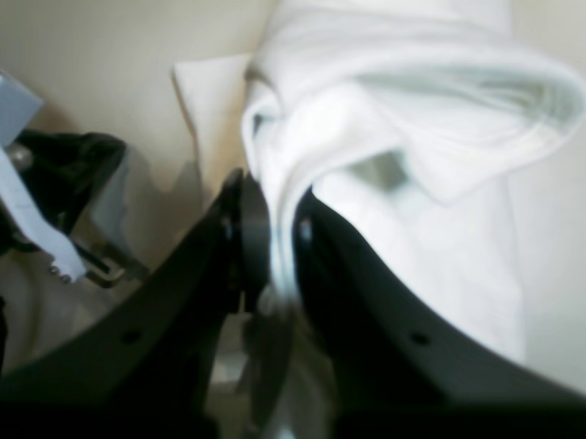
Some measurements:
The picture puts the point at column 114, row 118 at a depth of twenty-seven centimetres.
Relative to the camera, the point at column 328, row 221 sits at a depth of nine centimetres.
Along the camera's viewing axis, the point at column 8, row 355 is twenty-nine centimetres out.
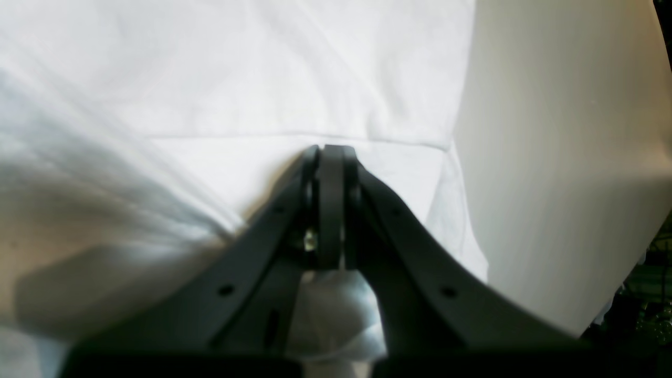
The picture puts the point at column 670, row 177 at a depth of sixty-one centimetres.
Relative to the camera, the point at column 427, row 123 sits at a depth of fifteen centimetres.
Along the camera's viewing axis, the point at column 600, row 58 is thirty-six centimetres out.
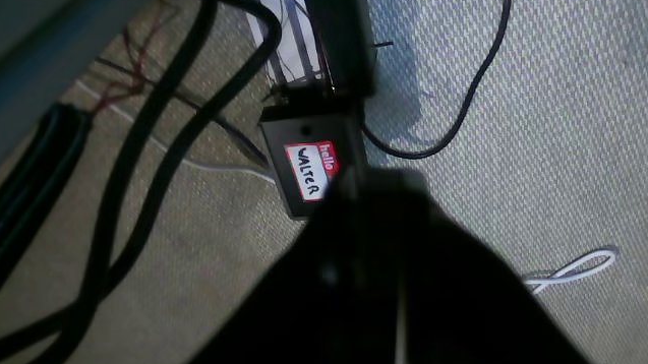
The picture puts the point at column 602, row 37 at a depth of fifty-five centimetres.
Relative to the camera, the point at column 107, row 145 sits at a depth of seventy-one centimetres.
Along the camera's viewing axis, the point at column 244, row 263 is eighty-two centimetres out.
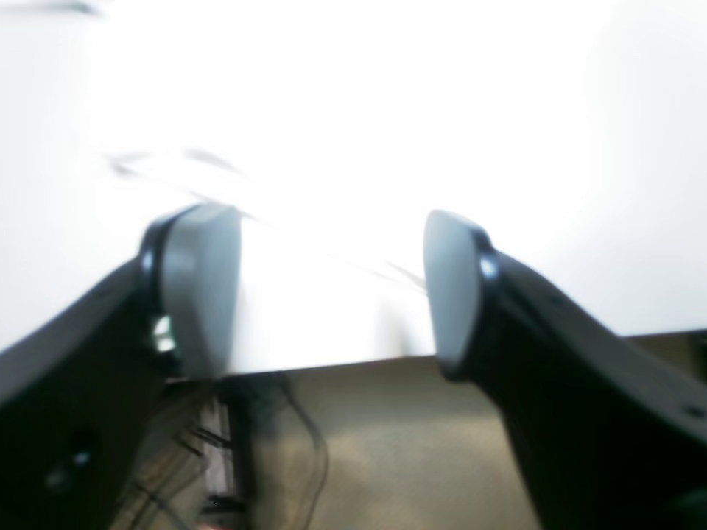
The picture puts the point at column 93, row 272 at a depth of sixteen centimetres.
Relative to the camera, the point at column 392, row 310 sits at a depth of seventeen centimetres.
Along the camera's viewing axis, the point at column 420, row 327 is seventeen centimetres out.
